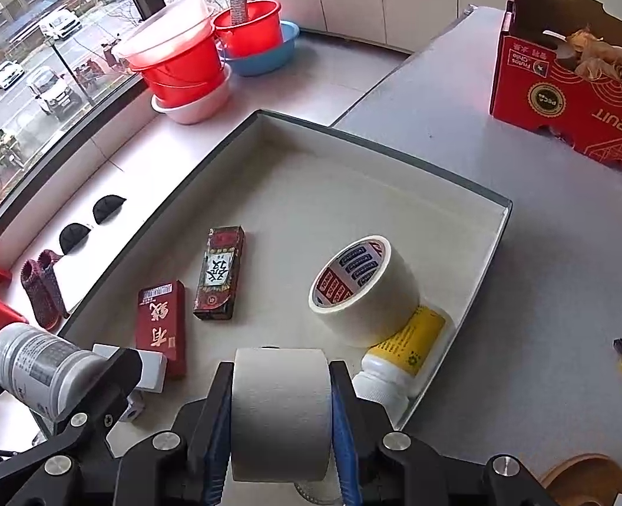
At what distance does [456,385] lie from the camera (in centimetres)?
18.5

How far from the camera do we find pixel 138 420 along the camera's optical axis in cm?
19.5

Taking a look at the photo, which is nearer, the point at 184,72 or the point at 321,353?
the point at 321,353

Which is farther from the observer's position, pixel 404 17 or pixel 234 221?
pixel 404 17

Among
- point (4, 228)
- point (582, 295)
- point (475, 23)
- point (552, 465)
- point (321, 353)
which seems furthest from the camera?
point (4, 228)

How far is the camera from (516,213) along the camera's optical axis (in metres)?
0.236

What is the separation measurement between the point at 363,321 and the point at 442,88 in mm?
273

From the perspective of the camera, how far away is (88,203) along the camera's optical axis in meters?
1.171

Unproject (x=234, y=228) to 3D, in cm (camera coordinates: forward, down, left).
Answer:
(24.5, -1.7, 5.2)

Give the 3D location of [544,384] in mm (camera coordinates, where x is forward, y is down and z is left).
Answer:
(174, 74, -141)

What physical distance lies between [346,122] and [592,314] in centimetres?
25.1

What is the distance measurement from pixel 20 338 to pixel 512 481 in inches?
7.68

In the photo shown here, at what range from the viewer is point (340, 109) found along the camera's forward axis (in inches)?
45.59

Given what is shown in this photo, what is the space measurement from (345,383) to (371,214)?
0.158 m

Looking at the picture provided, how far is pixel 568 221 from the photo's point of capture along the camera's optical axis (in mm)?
225

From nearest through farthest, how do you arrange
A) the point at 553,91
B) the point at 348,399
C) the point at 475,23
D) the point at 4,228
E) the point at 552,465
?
the point at 348,399, the point at 552,465, the point at 553,91, the point at 475,23, the point at 4,228

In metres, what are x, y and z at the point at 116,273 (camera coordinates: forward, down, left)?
(0.226, 0.013, 0.134)

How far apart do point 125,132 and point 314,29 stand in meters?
0.919

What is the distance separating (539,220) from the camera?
9.04 inches

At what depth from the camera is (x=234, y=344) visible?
0.698 ft

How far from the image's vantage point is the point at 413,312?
0.172 metres

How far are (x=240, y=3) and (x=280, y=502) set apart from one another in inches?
60.17

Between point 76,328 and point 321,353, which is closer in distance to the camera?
point 321,353
